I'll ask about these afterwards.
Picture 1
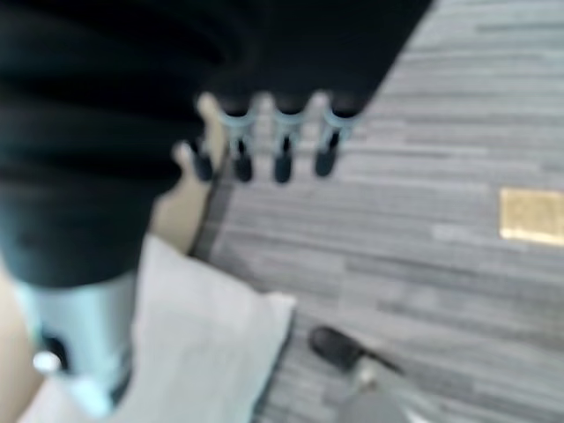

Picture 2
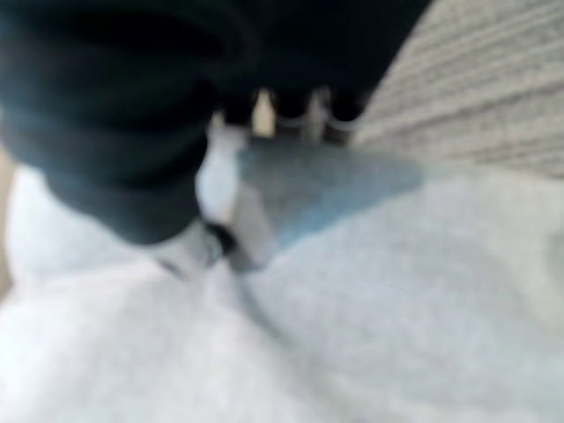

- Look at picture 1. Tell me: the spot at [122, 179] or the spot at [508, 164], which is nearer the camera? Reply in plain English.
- The nearer to the camera, of the spot at [122, 179] and the spot at [508, 164], is the spot at [122, 179].
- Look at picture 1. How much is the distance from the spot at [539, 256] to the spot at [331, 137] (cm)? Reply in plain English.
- From the spot at [539, 256] to the spot at [331, 137] it is 61.3 cm.
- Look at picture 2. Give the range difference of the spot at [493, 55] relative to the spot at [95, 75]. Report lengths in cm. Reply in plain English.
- Measured from the camera, the spot at [493, 55] sits behind the spot at [95, 75] by 21.1 cm.
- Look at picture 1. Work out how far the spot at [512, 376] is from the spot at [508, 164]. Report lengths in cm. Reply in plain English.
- The direct distance between the spot at [512, 376] and the spot at [508, 164] works out to 41.1 cm.
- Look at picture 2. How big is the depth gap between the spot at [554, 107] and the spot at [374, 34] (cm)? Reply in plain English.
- The extra depth of the spot at [554, 107] over the spot at [374, 34] is 15.0 cm.
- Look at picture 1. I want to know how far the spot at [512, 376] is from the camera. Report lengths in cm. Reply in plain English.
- The spot at [512, 376] sits 46.3 cm from the camera.
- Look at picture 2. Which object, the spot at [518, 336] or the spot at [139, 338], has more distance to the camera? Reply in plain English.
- Comparing how far the spot at [518, 336] and the spot at [139, 338] are from the camera, the farther is the spot at [139, 338].
